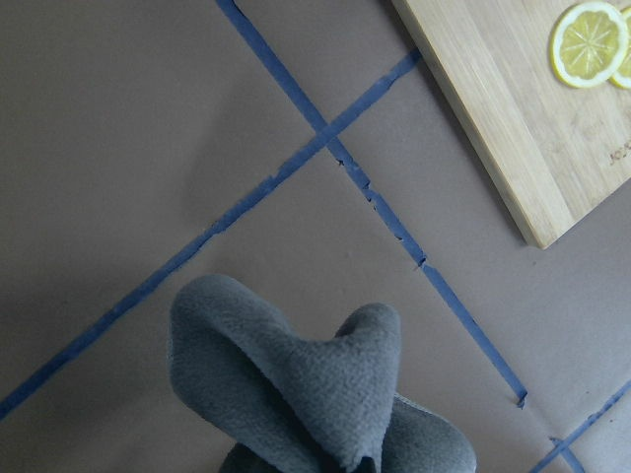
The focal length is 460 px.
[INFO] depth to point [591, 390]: 17 inches
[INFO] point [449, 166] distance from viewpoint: 13 inches
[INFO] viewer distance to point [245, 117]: 12 inches
